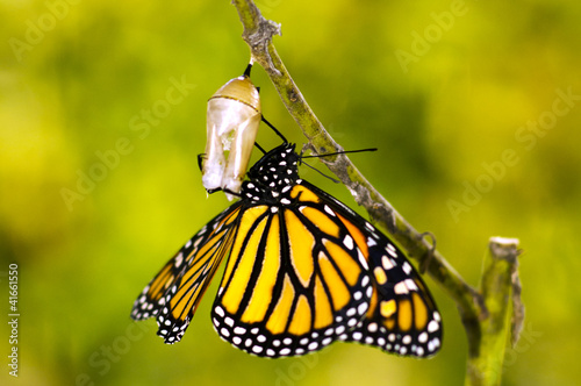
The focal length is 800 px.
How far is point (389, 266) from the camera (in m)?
0.203
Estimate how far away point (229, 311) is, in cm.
22.3
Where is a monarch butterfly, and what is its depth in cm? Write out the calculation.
Position in the image: (294, 273)
Edges: (176, 255), (431, 297)
Apparent size = sqrt((431 - 176)^2 + (297 - 255)^2) = 258 px
True size: about 7.0 cm
Distance from the camera = focal length * true size / apparent size = 800 * 7.0 / 258 = 21.7 cm
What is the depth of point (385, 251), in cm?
20.4
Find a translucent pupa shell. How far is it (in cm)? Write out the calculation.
Position in the image: (230, 134)
Edges: (220, 188), (249, 65)
Apparent size = sqrt((249 - 220)^2 + (188 - 65)^2) = 126 px
True size: about 2.5 cm
Distance from the camera = focal length * true size / apparent size = 800 * 2.5 / 126 = 15.9 cm
